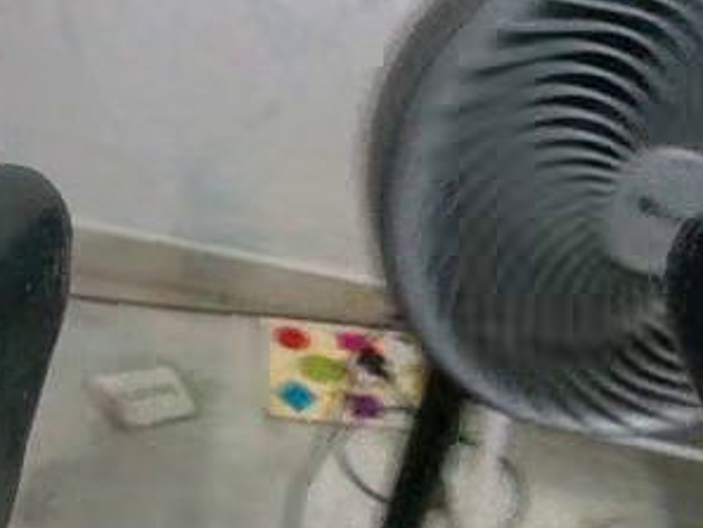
Does the spot at pixel (595, 188) lie farther from the camera than the spot at pixel (233, 408)? Answer yes or no.
no
distance the spot at pixel (233, 408) and the spot at pixel (500, 221)
(Unit: centimeters)
79.6 cm
Next: the spot at pixel (420, 261) or the spot at pixel (325, 358), which is closer to the camera?
the spot at pixel (420, 261)
What's the depth of the spot at pixel (647, 306) in this frame? (Unit: centimeters)
47.1 cm
camera to the spot at pixel (552, 242) distance pls
(Unit: centimeters)
45.1 cm
Find the distance between the spot at pixel (500, 221) and the camera. (Unit: centimeters)
44.5 cm
The spot at pixel (647, 306) and the spot at pixel (325, 358): distance? (Unit: centimeters)
84.9 cm
